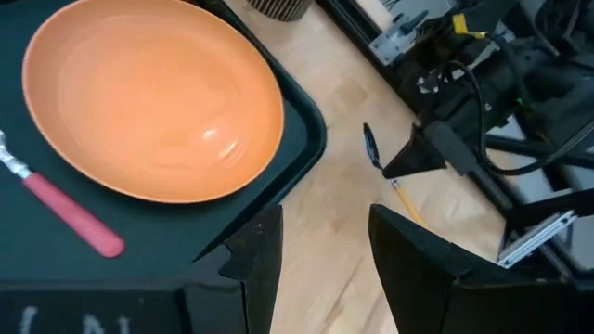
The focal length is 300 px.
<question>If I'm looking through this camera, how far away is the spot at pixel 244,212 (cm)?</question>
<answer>34.0 cm</answer>
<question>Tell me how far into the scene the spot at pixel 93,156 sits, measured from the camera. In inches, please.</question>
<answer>10.5 in</answer>
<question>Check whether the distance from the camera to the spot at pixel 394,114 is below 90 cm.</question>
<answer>yep</answer>
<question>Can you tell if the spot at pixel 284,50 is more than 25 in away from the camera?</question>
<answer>nope</answer>
